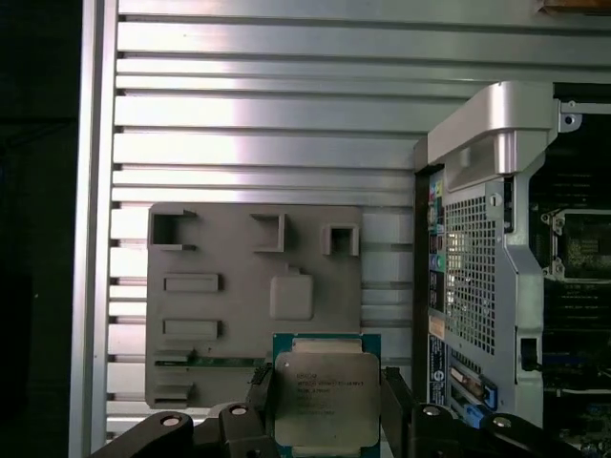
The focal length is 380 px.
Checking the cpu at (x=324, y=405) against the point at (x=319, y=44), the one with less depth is the cpu at (x=324, y=405).
